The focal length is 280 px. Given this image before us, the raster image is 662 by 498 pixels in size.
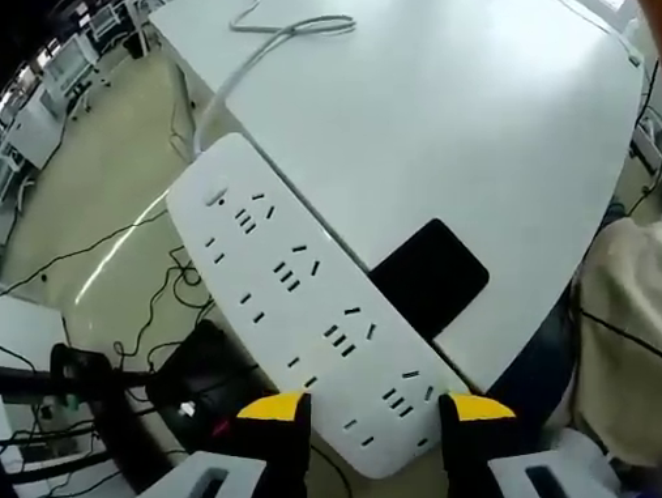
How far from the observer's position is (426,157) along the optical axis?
170 millimetres

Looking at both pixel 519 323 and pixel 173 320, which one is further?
pixel 173 320

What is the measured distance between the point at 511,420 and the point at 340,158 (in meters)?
0.169

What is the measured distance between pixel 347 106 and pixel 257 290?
5.85 inches

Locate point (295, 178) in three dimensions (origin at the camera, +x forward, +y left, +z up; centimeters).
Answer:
(17.2, 2.3, 4.5)

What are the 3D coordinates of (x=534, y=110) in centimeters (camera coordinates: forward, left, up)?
(18.4, -18.7, 14.0)

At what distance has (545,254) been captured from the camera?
0.141 m

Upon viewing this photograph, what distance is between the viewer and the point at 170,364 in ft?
2.591

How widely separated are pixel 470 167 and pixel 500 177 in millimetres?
24

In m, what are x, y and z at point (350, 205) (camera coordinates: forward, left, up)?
(0.162, -0.011, 0.026)

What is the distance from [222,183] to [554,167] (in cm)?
24.8

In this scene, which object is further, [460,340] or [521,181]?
[521,181]

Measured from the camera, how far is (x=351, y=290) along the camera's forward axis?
13.1cm

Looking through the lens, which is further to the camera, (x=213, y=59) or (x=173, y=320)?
(x=173, y=320)

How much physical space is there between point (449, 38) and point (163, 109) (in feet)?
6.042

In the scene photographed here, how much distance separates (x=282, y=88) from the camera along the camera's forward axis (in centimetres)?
20.6

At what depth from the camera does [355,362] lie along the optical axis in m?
0.121

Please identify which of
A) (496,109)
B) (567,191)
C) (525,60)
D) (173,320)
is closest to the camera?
(567,191)

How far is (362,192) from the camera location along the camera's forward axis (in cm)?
16.4

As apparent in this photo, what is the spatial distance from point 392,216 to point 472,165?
0.072 m

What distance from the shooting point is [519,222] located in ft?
0.490

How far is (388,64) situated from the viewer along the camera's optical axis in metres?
0.209

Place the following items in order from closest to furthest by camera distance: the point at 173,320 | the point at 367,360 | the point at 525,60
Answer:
the point at 367,360
the point at 525,60
the point at 173,320
